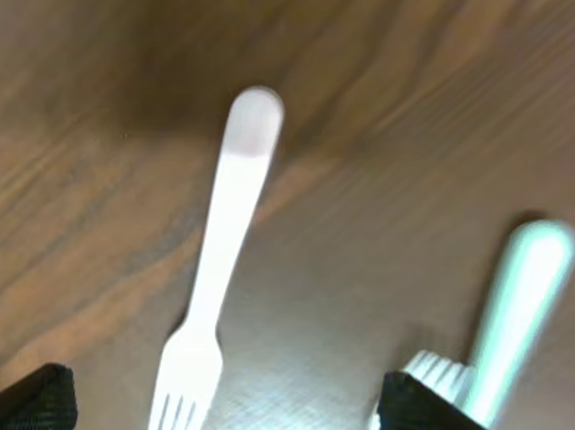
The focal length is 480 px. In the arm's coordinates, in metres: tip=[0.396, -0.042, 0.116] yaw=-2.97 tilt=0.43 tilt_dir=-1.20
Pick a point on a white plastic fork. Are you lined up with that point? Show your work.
White plastic fork: at (190, 363)
Where the gripper would land: (248, 308)
Gap right in the image ≈ -0.026 m
Gap up in the image ≈ -0.026 m
Image right, in the arm's axes = (cos(yaw), sin(yaw)) = (cos(-2.97), sin(-2.97)) = (-0.985, -0.171)
Image up, in the arm's axes = (-sin(yaw), cos(yaw)) = (0.171, -0.985)
Move = gap right × image right + gap up × image up = -0.026 × (-0.985, -0.171) + (-0.026) × (0.171, -0.985) = (0.021, 0.030) m
New position = tip + move = (0.396, -0.042) + (0.021, 0.030) = (0.417, -0.012) m
Distance to move = √(0.021² + 0.030²) = 0.037 m
Lined up (within 0.02 m)? 0.037 ≥ 0.02, so no
